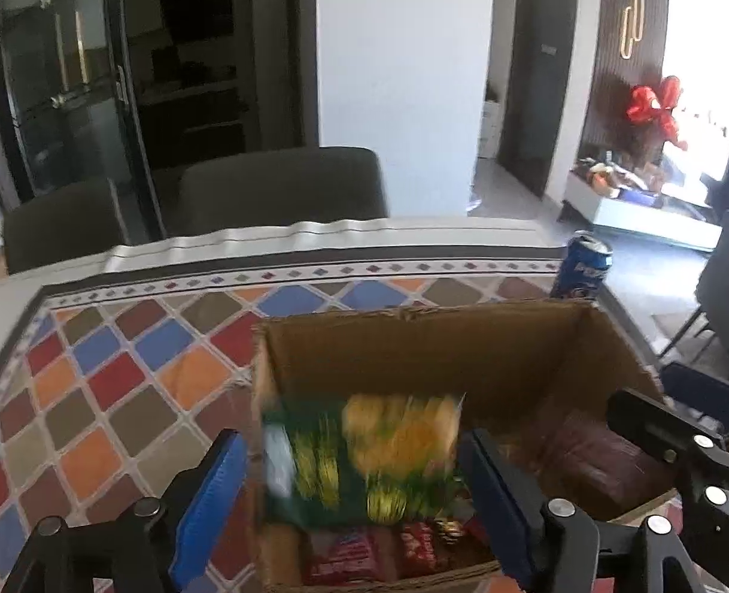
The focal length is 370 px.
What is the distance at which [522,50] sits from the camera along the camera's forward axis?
2.531 meters

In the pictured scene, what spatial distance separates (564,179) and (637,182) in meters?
0.564

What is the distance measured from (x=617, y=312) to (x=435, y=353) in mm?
400

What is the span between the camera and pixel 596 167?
6.240ft

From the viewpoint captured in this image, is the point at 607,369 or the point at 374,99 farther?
the point at 374,99

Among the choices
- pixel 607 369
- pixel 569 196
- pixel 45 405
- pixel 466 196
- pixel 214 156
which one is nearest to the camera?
pixel 607 369

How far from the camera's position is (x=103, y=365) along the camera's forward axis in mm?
361

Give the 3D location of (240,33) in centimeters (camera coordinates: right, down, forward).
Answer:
(-47.2, -106.4, 113.2)

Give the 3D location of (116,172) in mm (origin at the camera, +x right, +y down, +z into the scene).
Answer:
(-1059, -572, 1272)

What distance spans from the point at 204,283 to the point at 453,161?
115.6 cm

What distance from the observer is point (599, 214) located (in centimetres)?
192.8

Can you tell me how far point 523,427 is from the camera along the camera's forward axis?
12.10 inches

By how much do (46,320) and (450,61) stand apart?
4.459 ft

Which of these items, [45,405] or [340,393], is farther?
[45,405]

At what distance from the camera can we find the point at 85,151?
116.8cm

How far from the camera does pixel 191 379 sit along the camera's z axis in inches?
13.96

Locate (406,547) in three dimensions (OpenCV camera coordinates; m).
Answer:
(0.033, 0.182, 0.223)

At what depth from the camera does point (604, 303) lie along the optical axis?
475mm

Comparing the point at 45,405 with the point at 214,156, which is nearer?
the point at 45,405

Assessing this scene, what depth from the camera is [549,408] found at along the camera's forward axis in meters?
0.285

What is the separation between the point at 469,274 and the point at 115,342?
493 mm

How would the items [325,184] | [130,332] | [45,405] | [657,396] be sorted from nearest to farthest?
[657,396], [45,405], [130,332], [325,184]

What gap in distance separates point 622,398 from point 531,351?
144 mm
